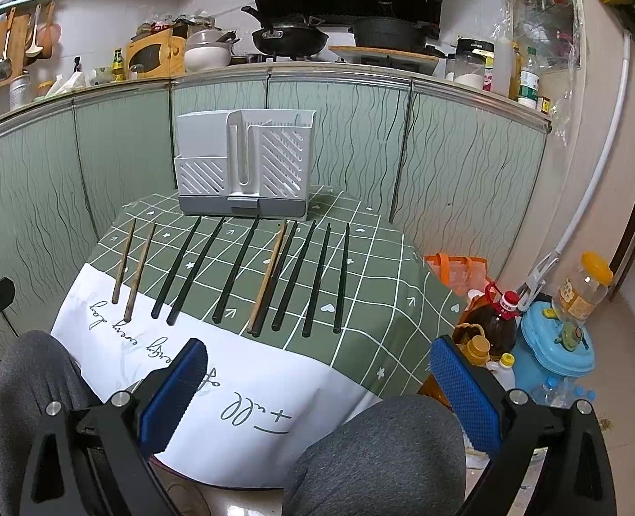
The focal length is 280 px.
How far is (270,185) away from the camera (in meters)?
0.442

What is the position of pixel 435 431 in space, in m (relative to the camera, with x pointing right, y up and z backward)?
(0.094, -0.136, -0.172)

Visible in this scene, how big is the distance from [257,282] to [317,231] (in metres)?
0.159

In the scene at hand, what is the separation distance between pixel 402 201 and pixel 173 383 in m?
0.839

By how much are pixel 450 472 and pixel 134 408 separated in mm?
208

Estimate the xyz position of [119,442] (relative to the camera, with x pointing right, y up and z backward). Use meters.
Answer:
(-0.049, -0.045, -0.043)

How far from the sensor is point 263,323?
0.281 m

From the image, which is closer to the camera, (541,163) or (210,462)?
(210,462)

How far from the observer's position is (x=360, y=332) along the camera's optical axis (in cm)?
27.7

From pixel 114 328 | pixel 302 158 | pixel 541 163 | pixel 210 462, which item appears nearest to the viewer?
pixel 210 462

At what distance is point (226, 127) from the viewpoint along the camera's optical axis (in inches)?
15.21

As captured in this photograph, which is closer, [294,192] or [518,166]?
[294,192]

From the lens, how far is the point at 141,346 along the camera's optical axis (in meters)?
0.230

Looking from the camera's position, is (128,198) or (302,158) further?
(128,198)

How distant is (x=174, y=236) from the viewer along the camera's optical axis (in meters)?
0.406

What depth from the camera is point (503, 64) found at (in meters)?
0.552

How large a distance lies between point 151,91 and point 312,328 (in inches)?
41.89

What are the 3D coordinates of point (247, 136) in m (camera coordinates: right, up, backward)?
(-0.109, 0.191, -0.394)

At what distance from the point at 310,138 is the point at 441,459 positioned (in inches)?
16.75

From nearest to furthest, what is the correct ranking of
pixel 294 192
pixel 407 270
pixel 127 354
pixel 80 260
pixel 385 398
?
pixel 127 354, pixel 385 398, pixel 407 270, pixel 294 192, pixel 80 260

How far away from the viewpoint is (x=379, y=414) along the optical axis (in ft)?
0.665

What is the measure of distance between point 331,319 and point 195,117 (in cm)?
39.4

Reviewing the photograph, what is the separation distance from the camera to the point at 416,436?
0.170m
